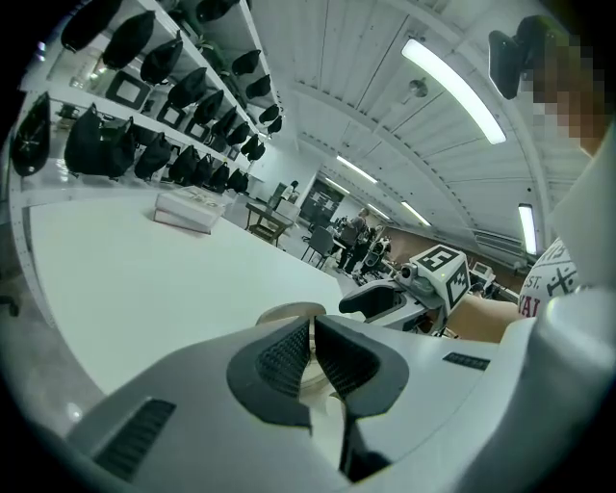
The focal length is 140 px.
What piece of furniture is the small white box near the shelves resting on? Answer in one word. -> Table
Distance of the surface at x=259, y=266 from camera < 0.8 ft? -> nope
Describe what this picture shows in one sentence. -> A fisheye view from a gripper over a long white table in a large workshop-like room, with rows of black items on shelves to the left and people in the background.
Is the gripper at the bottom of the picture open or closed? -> The gripper looks closed or nearly closed.
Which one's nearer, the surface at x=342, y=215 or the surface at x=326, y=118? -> the surface at x=326, y=118
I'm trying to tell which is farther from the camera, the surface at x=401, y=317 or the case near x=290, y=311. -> the case near x=290, y=311
